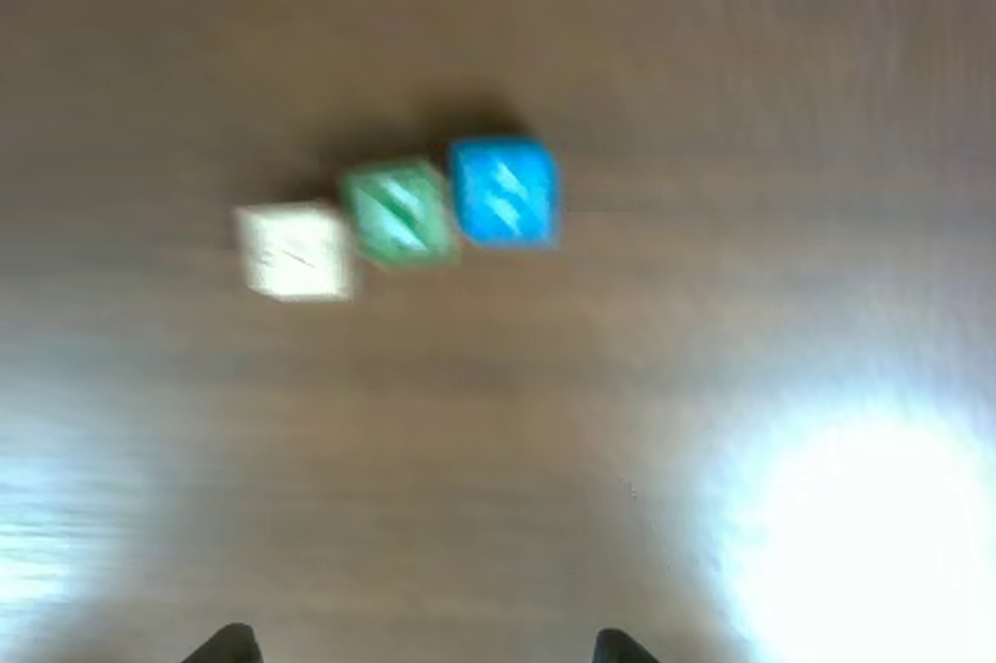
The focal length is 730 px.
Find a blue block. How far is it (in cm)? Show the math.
Position in the image: (503, 166)
Edge pixels: (504, 139), (504, 246)
Size in the image = 246 − 139 = 107 px
Actual size ≈ 3.6 cm
Distance = focal length × actual size / size in the image = 730 × 3.6 / 107 = 24.6 cm
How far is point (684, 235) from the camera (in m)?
0.28
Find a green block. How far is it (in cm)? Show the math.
Position in the image: (398, 208)
Edge pixels: (356, 225), (447, 205)
Size in the image = √((447 − 356)² + (225 − 205)²) = 93 px
Actual size ≈ 3.4 cm
Distance = focal length × actual size / size in the image = 730 × 3.4 / 93 = 26.7 cm
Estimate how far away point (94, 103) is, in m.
0.29
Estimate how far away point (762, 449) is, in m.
0.31
